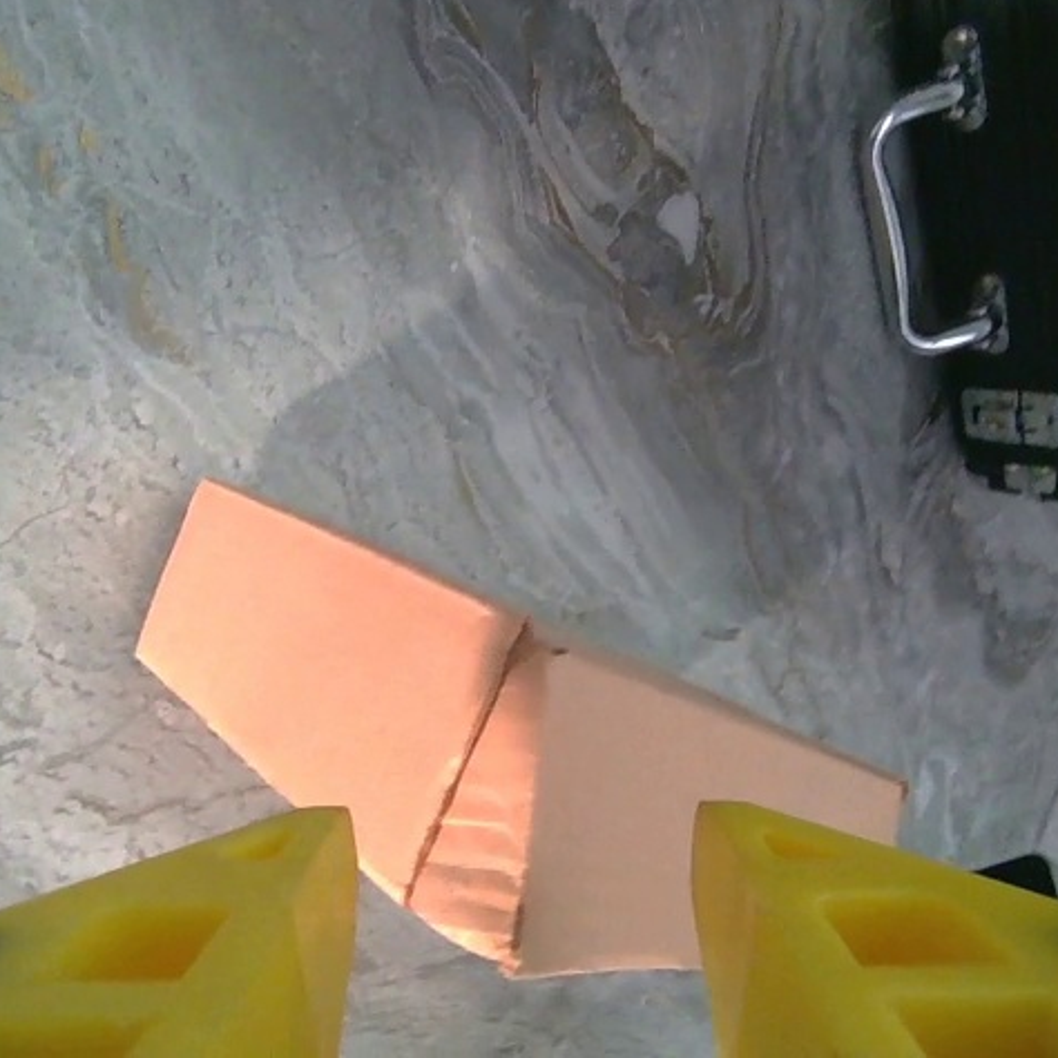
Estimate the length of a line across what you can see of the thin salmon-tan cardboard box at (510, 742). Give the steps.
Real size ≈ 4.2 cm
Edge pixels: (433, 924), (557, 635)
Apparent size = √((557 − 433)² + (924 − 635)²) = 314 px
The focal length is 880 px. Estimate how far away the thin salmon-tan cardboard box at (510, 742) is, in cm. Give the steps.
Distance = focal length × real size / apparent size = 880 × 4.2 / 314 = 11.8 cm
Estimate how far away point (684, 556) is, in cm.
30.5
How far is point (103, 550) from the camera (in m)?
0.181
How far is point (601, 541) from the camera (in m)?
0.277
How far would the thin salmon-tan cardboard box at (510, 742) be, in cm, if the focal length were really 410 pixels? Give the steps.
Distance = focal length × real size / apparent size = 410 × 4.2 / 314 = 5.5 cm
